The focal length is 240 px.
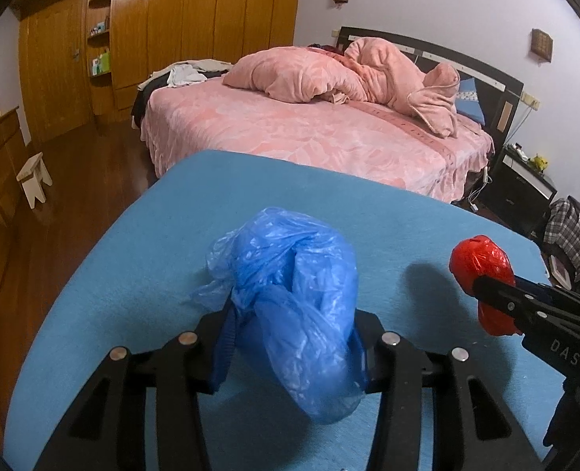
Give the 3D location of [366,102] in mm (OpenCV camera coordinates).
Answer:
(343, -595, 934)

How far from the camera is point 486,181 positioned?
1175 mm

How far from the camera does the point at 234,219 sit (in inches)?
8.97

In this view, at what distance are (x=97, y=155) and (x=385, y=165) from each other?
212.5 centimetres

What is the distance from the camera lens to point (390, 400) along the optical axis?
0.157 feet

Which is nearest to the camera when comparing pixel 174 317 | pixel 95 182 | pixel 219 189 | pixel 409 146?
pixel 174 317

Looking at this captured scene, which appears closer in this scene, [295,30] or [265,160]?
[265,160]

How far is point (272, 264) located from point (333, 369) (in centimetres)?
4.6

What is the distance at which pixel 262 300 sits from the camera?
0.085m

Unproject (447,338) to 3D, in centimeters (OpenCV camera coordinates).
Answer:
(12.7, 8.3, 15.2)

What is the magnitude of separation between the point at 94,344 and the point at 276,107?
0.735m

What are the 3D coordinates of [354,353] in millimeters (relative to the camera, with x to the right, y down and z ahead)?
(23, 42, 77)

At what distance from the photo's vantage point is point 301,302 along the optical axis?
82 mm

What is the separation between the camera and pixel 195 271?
0.181 meters

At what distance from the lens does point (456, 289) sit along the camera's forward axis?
0.189 m

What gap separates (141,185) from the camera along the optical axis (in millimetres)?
1220

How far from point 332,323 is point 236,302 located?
1.57 inches

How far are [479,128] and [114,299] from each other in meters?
2.002

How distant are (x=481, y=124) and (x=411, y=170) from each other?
1506 mm

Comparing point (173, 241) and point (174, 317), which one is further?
point (173, 241)

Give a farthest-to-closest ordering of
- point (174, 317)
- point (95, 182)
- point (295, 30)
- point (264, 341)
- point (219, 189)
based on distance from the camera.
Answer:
point (295, 30) → point (95, 182) → point (219, 189) → point (174, 317) → point (264, 341)

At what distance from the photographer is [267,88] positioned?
2.496 feet

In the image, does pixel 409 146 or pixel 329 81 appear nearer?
pixel 409 146
